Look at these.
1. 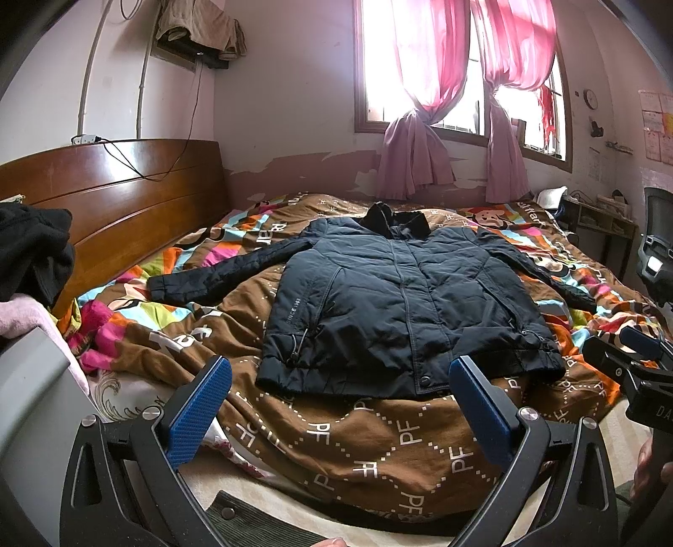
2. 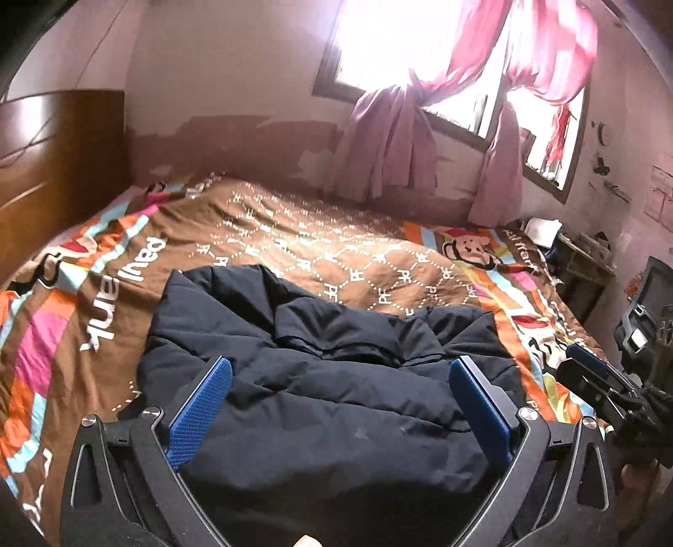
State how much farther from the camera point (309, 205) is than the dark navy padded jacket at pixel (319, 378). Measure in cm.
About 66.7 cm.

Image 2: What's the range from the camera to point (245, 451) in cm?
About 15.0 cm.

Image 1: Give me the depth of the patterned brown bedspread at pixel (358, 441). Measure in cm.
About 25.1 cm.

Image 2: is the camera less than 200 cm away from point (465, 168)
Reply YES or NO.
YES.

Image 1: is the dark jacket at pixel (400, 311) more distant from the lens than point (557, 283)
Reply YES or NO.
NO.

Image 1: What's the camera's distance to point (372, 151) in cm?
About 141.4 cm.

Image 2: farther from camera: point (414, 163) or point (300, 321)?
Point (414, 163).

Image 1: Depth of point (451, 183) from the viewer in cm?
About 144.4 cm.

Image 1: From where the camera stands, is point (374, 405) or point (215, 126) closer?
Point (374, 405).

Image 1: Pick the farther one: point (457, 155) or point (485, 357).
Point (457, 155).

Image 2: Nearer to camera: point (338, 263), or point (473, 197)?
Point (338, 263).

